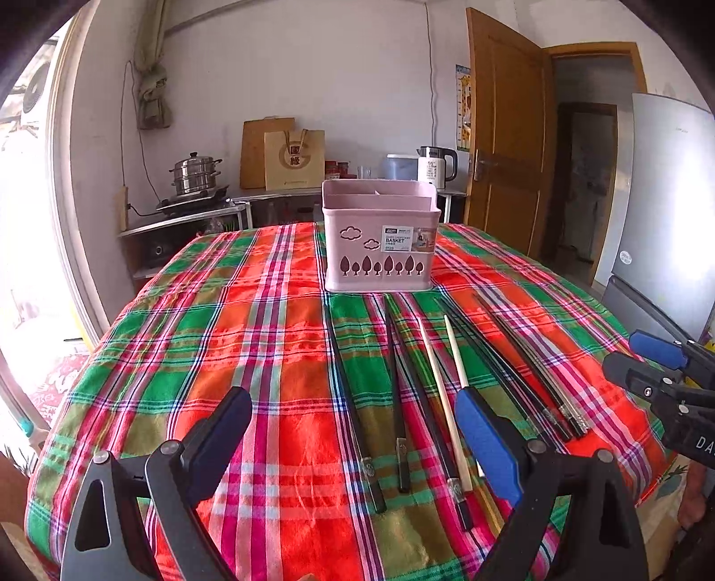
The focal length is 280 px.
the pink basket seen at 380,239 camera depth - 13.0 inches
distant one of the black chopsticks seen at 393,380, point 334,325 - point 334,325
point 424,279 depth from viewpoint - 14.3 inches
point 254,463 observed depth - 6.1 inches
sensor-to-point 405,297 distance - 13.6 inches
point 465,491 or point 170,201 nearer camera - point 465,491
point 501,359 camera depth - 9.6 inches
